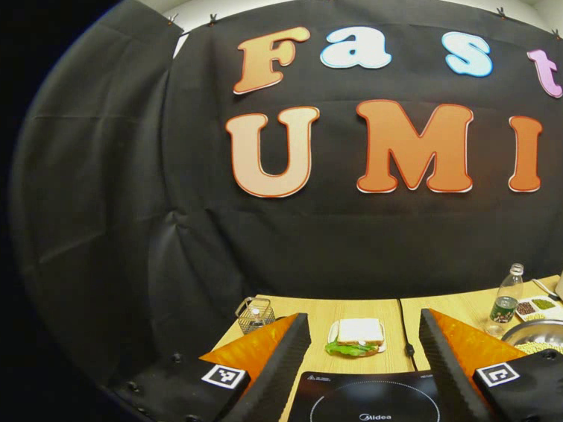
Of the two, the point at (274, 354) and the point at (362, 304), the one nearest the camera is the point at (274, 354).
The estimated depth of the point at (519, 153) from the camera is 39.2 centimeters.
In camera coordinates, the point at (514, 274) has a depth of 30.4 centimeters.
